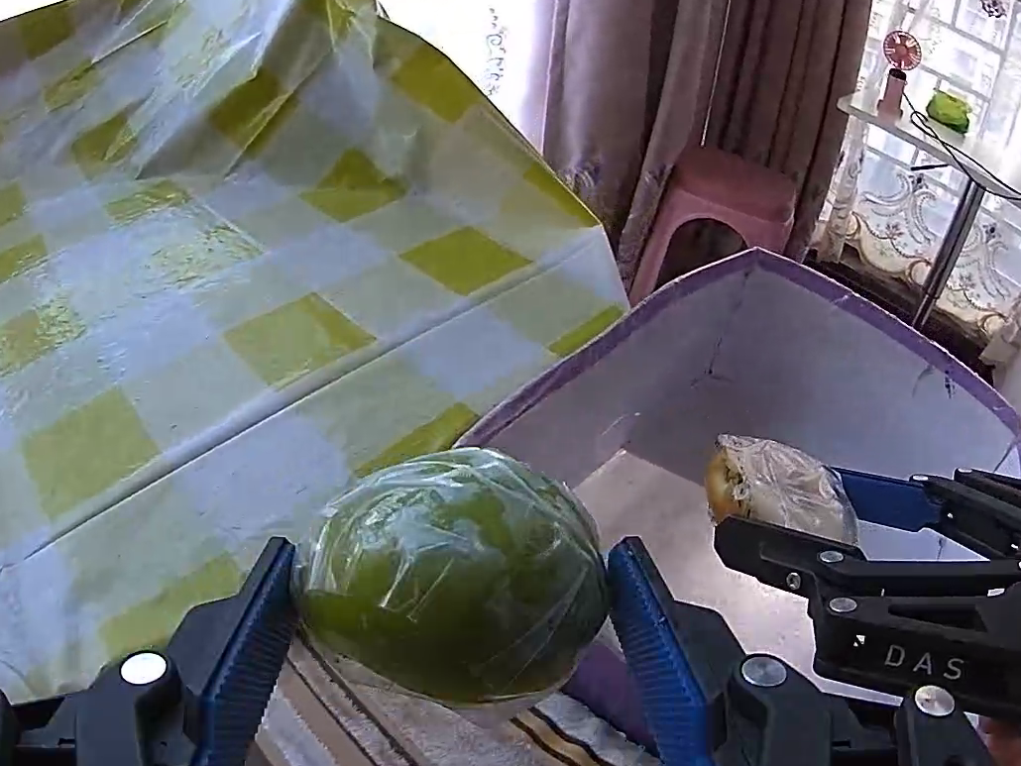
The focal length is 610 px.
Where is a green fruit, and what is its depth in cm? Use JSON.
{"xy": [454, 571], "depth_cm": 9.1}
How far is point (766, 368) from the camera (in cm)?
42.0
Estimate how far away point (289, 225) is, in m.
0.370
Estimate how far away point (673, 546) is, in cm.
33.8
